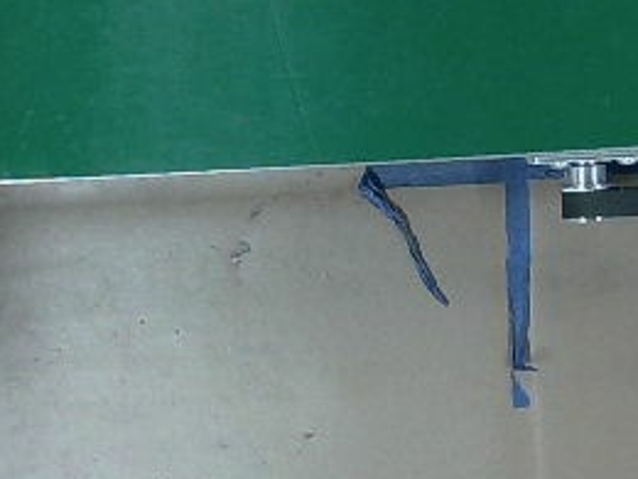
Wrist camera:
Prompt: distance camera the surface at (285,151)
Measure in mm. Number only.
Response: 414

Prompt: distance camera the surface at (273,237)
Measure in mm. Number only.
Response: 491

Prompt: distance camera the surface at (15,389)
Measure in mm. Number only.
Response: 513

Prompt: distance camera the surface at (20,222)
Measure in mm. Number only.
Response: 505

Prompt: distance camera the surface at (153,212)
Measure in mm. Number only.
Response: 497

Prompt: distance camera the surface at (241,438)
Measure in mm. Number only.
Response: 502

